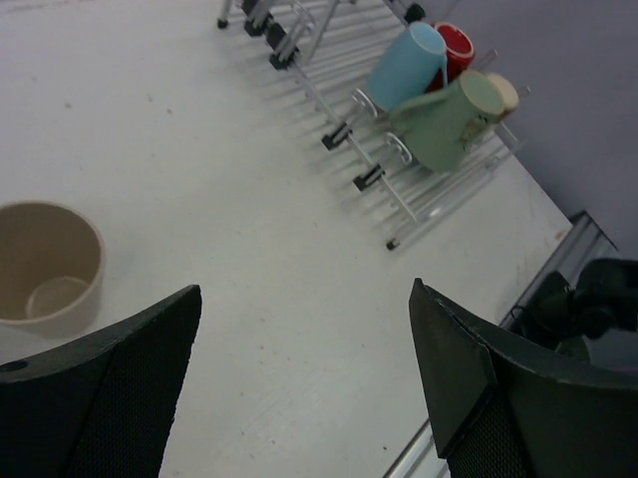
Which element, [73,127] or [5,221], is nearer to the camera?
[5,221]

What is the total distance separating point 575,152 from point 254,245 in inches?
24.96

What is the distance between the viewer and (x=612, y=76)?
24.78 inches

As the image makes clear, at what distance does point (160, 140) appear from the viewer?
0.465 metres

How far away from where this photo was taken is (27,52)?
443 millimetres

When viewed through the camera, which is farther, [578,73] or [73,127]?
[578,73]

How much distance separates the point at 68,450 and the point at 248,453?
34.5 centimetres

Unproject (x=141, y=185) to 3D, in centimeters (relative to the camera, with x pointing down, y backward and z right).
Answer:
(-6.3, -43.4, -20.7)

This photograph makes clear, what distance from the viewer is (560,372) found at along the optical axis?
0.219 ft

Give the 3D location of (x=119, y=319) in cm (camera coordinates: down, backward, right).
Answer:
(7.5, -37.4, -20.0)

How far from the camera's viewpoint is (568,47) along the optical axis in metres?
0.651

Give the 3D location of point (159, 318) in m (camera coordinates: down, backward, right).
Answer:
(0.022, -0.111, -0.047)

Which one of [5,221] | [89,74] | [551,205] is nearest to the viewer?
[5,221]

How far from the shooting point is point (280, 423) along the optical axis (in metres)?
0.395

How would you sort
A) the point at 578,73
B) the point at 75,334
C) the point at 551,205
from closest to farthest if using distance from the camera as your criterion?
the point at 75,334 < the point at 578,73 < the point at 551,205

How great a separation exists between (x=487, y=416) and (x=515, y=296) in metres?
0.577

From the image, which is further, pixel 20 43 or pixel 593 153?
pixel 593 153

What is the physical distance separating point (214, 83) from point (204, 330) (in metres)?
0.337

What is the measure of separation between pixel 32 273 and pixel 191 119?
25.9cm

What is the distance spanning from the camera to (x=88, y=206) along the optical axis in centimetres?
40.3

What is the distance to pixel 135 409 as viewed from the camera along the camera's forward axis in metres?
0.097

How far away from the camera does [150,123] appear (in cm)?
46.8

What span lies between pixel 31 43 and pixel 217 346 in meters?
0.414
